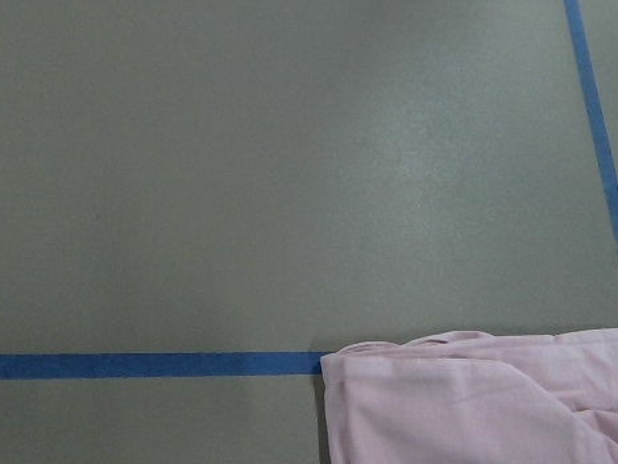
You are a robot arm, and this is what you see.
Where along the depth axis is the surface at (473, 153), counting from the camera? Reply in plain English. The surface at (473, 153) is at a depth of 0.320 m.
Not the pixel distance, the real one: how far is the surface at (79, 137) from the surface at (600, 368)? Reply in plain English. Taking depth into account, the surface at (79, 137) and the surface at (600, 368) are 0.269 m apart.
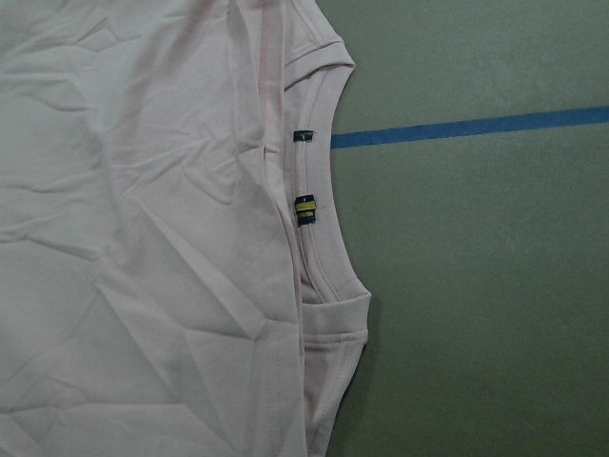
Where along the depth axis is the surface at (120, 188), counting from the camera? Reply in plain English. The surface at (120, 188) is at a depth of 0.302 m.
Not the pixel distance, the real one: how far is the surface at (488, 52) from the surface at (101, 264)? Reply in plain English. Taking depth into account, the surface at (488, 52) and the surface at (101, 264) are 0.278 m apart.
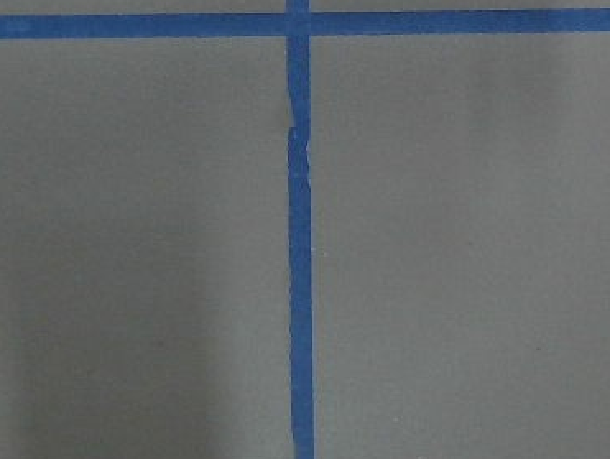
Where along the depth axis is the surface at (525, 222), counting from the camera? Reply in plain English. The surface at (525, 222) is at a depth of 0.332 m.
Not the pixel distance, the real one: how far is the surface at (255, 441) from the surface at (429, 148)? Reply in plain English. Taking depth into account, the surface at (255, 441) and the surface at (429, 148) are 0.151 m apart.
